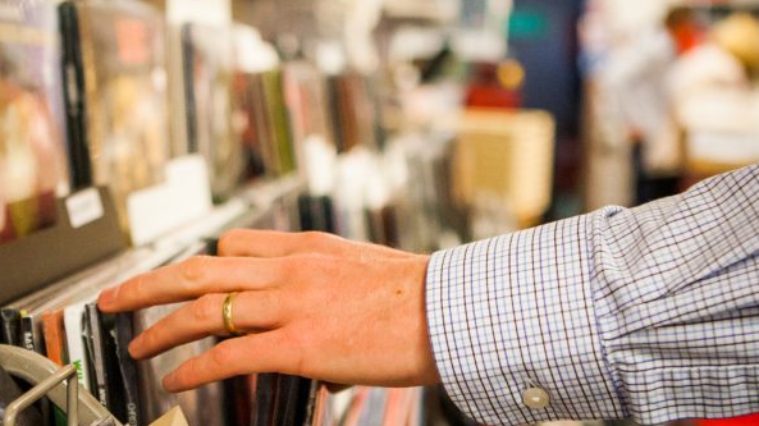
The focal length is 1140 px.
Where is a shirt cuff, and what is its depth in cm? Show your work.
Location: (521, 328)
Opposite edges: (489, 242), (554, 417)
Size in the image = sqrt((554 - 489)^2 + (417 - 242)^2) = 187 px
Actual size: about 10.2 cm
Depth = focal length * actual size / size in the image = 1140 * 10.2 / 187 = 62.2 cm
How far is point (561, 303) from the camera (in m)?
0.61
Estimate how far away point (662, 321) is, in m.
0.59
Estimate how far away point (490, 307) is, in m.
0.62
